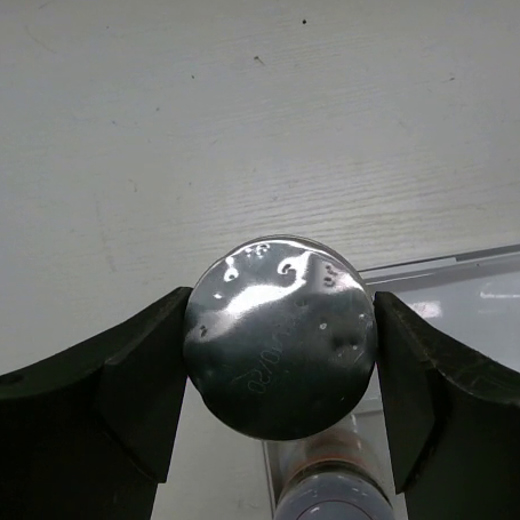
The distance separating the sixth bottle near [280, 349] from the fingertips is 28mm.
